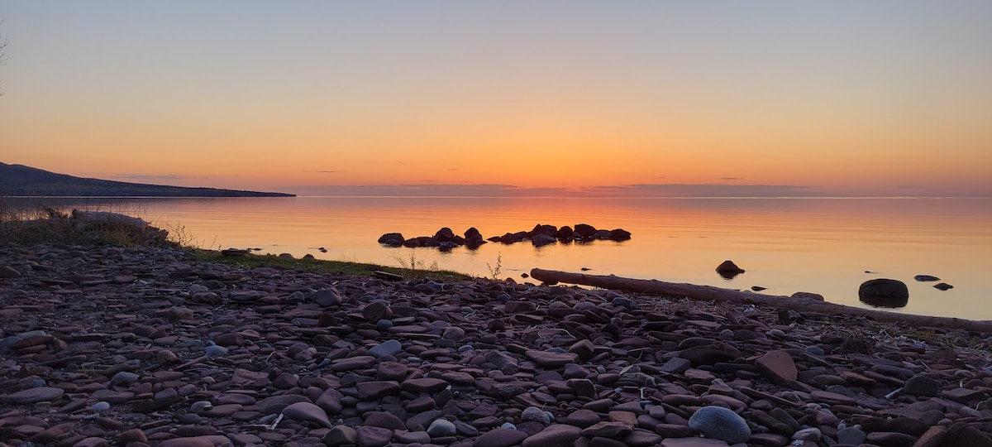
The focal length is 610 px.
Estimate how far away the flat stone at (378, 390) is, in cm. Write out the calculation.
Edges: (357, 392), (400, 388)
Physical span ~ 30.8 cm
Span in pixels = sqrt((400 - 357)**2 + (392 - 388)**2) = 43 px
Depth = focal length * physical span / span in pixels = 610 * 30.8 / 43 = 436.9 cm
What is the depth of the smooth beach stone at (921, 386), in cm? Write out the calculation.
Edges: (902, 388), (940, 390)
Physical span ~ 29.3 cm
Span in pixels = sqrt((940 - 902)**2 + (390 - 388)**2) = 38 px
Depth = focal length * physical span / span in pixels = 610 * 29.3 / 38 = 470.3 cm
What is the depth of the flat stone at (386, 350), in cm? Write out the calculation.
Edges: (367, 352), (402, 346)
Physical span ~ 30.6 cm
Span in pixels = sqrt((402 - 367)**2 + (352 - 346)**2) = 36 px
Depth = focal length * physical span / span in pixels = 610 * 30.6 / 36 = 518.5 cm
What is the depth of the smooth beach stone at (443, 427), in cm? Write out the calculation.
Edges: (426, 430), (456, 429)
Physical span ~ 18.5 cm
Span in pixels = sqrt((456 - 426)**2 + (430 - 429)**2) = 30 px
Depth = focal length * physical span / span in pixels = 610 * 18.5 / 30 = 376.2 cm
